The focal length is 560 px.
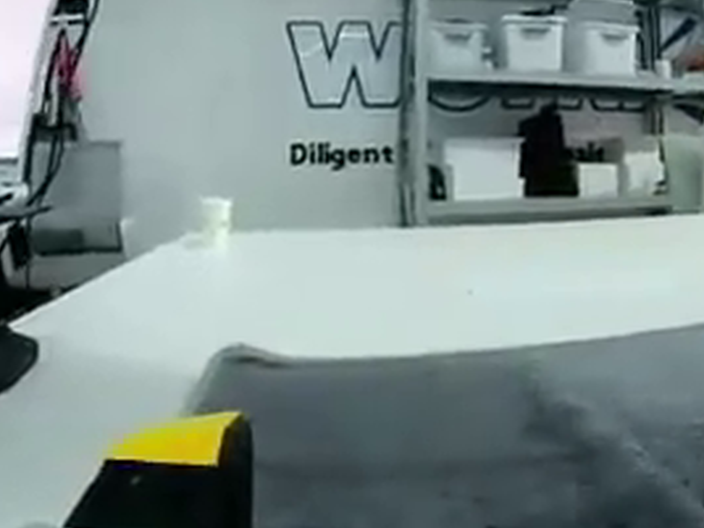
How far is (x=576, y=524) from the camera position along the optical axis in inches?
7.67

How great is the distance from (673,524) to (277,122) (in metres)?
3.156

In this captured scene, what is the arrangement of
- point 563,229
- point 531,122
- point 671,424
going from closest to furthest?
point 671,424 → point 563,229 → point 531,122

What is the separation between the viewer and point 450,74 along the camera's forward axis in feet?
8.042

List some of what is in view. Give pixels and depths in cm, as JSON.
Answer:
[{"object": "white table", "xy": [413, 295], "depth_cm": 63.0}, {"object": "towel", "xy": [545, 518], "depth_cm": 20.3}]

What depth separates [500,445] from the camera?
27.0cm

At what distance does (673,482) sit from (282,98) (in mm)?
3152

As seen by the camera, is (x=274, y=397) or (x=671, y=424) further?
(x=274, y=397)

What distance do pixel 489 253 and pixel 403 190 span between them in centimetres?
236.3

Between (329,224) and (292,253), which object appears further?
(329,224)

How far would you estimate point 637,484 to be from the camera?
0.211m

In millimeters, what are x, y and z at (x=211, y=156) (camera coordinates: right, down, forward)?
(-794, -567, 2991)

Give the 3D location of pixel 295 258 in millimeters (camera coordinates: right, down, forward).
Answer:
(-89, -7, 871)

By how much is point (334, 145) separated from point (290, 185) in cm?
34.8

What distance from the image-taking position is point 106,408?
0.336 metres

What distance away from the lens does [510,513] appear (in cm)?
21.0

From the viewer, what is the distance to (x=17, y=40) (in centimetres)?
38.9

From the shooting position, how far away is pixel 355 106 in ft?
10.429
